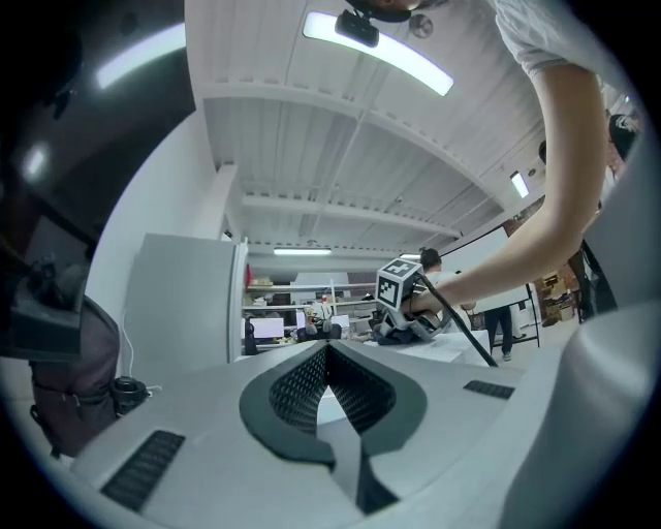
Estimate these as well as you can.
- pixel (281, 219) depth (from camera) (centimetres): 272
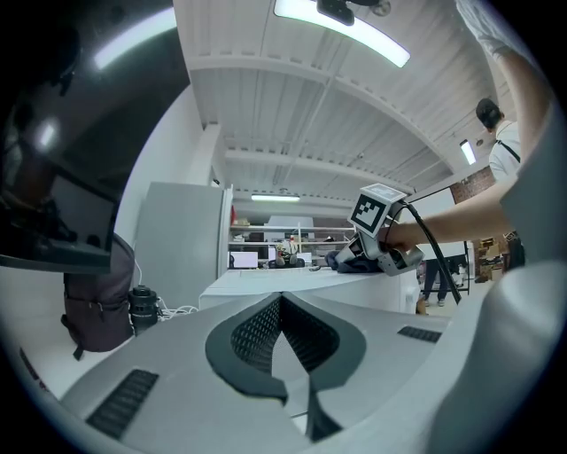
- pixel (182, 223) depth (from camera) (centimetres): 65
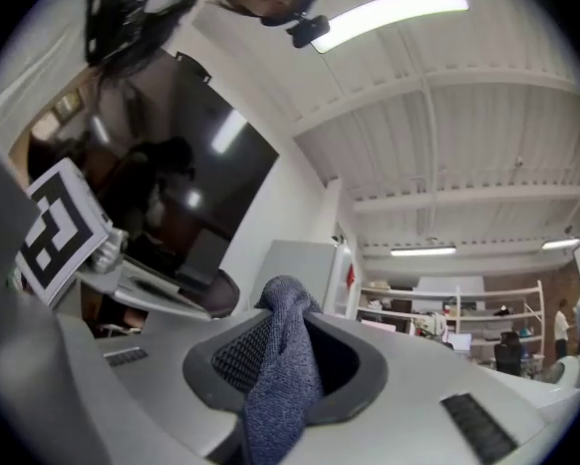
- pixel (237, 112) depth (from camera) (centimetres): 53
